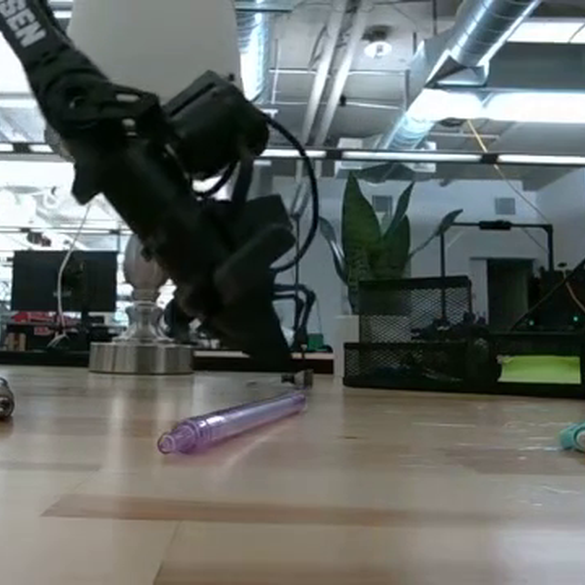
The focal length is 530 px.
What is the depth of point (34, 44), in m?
0.399
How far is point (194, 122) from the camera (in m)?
0.398
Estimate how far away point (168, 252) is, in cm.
39.7
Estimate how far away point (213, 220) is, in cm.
40.8
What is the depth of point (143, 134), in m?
0.419
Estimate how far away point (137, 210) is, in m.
0.394
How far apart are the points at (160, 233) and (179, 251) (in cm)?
1.9
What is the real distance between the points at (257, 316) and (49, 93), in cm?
22.3
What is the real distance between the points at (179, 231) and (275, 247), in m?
0.087
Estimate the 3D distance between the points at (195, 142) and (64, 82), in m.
0.103
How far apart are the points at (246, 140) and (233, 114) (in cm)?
2.3
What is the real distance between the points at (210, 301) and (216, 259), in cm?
9.8
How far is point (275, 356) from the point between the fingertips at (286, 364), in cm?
1.9
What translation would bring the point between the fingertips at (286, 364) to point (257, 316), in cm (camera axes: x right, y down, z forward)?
-2.4, -4.0, -1.7
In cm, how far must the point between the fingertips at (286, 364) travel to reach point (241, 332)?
5.5
